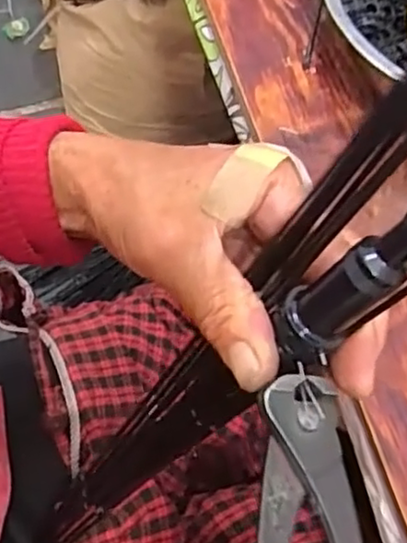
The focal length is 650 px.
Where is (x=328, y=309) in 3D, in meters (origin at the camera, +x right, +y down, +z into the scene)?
(0.040, 0.012, 0.216)

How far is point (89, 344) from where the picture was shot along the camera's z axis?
55.4 centimetres

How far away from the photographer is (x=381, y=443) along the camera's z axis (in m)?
0.37

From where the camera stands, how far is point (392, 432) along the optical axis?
36.9 centimetres

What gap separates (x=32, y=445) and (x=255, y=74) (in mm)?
324

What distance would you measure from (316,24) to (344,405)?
26.6 centimetres

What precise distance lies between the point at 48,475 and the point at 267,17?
0.38m

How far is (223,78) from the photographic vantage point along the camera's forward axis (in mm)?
491

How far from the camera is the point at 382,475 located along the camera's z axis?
36.7 centimetres

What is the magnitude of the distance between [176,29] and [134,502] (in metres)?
0.66

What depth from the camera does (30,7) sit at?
1.49 m

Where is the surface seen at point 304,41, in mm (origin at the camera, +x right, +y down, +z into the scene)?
(72, -165, 462)

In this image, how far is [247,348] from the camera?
0.23 m

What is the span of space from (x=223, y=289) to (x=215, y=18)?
0.974 feet

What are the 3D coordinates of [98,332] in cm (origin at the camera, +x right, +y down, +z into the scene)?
(-9.1, 5.1, 56.7)

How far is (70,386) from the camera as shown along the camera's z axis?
20.45 inches

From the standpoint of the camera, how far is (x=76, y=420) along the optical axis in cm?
51.1
